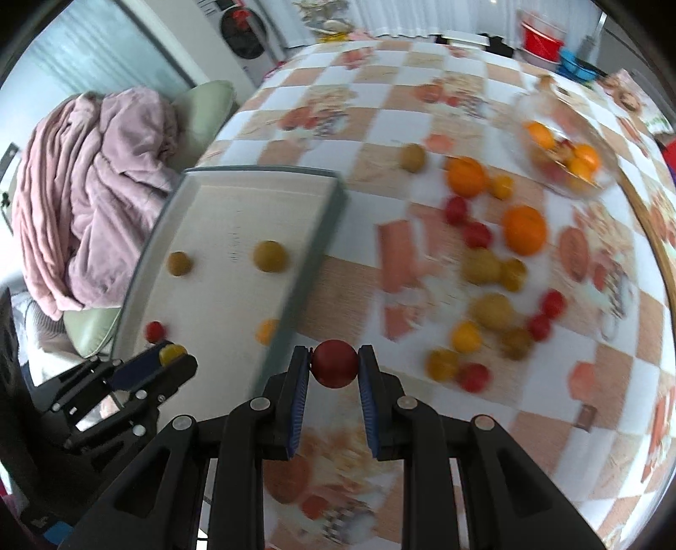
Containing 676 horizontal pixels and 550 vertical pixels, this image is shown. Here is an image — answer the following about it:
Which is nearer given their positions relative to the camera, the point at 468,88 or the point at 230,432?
the point at 230,432

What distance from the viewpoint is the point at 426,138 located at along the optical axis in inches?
8.60

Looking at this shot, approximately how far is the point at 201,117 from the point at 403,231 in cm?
75.0

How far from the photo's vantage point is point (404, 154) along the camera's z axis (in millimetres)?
196

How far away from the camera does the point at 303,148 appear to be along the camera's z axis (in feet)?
0.856

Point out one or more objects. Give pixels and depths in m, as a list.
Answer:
- red fruit (335, 363): 0.116 m

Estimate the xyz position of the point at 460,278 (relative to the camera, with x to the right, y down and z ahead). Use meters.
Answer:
(0.094, -0.008, 0.173)

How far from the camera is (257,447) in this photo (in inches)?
2.34

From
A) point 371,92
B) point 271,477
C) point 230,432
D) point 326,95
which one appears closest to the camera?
point 230,432

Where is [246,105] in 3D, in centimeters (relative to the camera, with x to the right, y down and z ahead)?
(-13.8, -29.9, 32.9)

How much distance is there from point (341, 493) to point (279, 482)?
0.052 meters

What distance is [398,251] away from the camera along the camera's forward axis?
0.634ft

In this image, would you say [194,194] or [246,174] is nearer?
[246,174]

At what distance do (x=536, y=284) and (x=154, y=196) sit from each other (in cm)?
66.6

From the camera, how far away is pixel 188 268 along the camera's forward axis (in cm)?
24.1

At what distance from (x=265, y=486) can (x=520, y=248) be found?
10.69 inches

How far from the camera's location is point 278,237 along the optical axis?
0.738ft

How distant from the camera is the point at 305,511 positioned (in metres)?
0.150
